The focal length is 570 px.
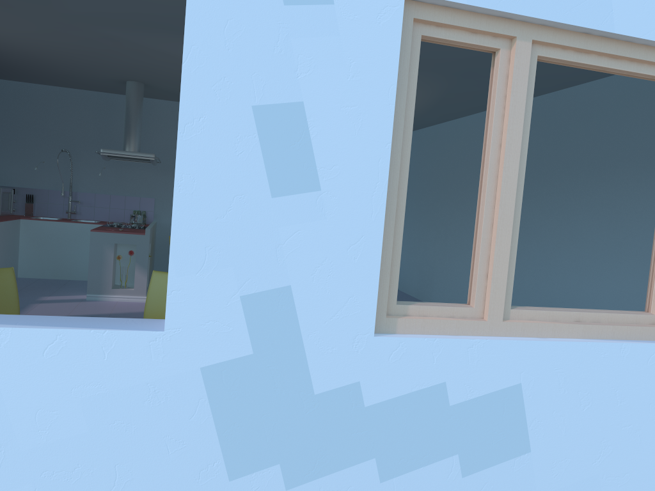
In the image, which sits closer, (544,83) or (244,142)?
(244,142)

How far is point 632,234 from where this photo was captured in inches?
167

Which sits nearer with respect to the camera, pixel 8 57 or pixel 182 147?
pixel 182 147

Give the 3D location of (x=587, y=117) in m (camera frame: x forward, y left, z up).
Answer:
(4.99, -2.29, 1.12)

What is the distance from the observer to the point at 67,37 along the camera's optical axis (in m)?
5.04

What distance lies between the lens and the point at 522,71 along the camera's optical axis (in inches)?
88.8

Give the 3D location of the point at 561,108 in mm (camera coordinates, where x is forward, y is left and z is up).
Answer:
(5371, -2214, 1299)

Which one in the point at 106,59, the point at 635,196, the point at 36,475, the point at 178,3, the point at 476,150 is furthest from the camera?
the point at 476,150

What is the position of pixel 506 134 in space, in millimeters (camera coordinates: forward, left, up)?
(2261, -715, 442)

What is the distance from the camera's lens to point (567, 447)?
2393 millimetres

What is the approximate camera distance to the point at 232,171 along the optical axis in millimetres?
1946

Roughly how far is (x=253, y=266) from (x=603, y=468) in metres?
1.76

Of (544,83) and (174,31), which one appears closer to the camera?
(174,31)

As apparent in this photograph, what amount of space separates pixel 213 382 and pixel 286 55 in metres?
1.17

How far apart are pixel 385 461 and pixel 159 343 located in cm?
97

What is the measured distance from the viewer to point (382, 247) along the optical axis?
85.3 inches

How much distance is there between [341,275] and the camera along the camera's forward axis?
208 cm

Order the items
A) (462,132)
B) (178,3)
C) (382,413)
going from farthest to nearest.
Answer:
(462,132)
(178,3)
(382,413)

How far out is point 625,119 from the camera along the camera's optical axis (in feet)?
14.9

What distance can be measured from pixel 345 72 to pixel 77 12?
10.6 ft

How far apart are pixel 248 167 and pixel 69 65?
17.1 ft

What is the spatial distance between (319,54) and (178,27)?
293 centimetres

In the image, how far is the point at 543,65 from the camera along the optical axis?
4.67m
